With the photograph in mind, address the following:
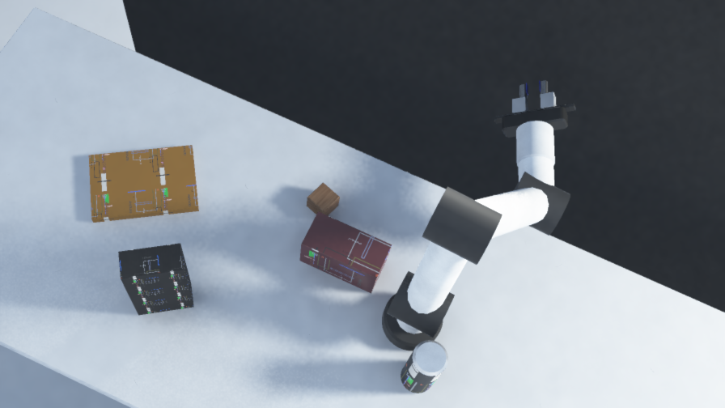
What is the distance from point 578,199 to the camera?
1.843 m

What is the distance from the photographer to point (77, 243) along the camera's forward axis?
4.620ft

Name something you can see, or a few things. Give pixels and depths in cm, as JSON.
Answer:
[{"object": "box", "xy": [156, 278], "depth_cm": 123.2}, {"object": "can", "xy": [424, 366], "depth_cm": 124.5}, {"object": "book", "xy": [142, 183], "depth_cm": 144.6}, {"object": "cube", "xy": [323, 200], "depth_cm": 143.9}]

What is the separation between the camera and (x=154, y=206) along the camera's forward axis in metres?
1.431

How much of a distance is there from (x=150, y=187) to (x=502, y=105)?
686 mm

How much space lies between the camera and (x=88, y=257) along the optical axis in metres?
1.401

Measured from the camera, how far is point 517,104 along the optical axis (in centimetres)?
144.7

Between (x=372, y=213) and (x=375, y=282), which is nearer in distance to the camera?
(x=375, y=282)

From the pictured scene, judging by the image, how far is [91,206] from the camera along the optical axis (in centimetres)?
142.0

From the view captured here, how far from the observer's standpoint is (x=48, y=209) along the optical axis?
56.17 inches

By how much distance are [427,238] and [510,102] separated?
24.25 inches

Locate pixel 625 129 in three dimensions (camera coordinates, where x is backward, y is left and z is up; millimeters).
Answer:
(-1569, -479, 137)

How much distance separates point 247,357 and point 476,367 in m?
0.369

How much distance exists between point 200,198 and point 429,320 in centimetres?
45.4

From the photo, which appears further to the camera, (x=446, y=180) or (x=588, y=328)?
(x=446, y=180)

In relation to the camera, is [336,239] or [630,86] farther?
[630,86]

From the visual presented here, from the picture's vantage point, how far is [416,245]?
146.5cm

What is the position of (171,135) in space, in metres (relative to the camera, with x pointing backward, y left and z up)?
(-1.503, 0.334, 0.120)
